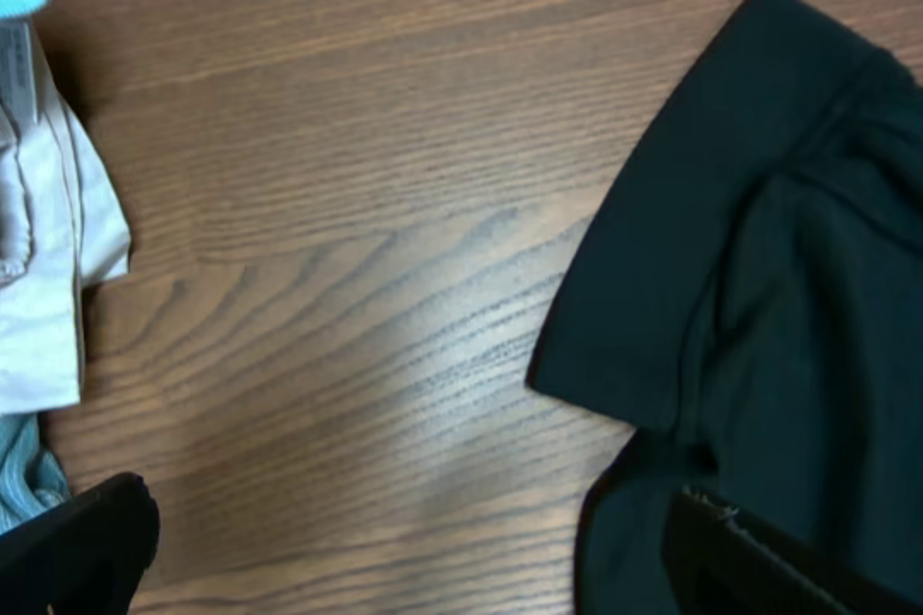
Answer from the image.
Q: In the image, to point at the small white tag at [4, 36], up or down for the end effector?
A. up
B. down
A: A. up
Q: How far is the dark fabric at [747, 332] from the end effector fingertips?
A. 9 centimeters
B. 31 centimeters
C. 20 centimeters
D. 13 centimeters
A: C. 20 centimeters
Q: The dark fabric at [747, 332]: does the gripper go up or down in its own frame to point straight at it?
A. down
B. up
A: A. down
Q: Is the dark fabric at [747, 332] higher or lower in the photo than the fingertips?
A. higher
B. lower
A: A. higher
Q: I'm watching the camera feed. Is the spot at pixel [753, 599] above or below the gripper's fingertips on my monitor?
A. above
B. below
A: B. below
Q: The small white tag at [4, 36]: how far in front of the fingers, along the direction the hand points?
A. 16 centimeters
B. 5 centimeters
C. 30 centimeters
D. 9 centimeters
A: A. 16 centimeters
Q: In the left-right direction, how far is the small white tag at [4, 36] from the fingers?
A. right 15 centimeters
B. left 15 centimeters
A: B. left 15 centimeters
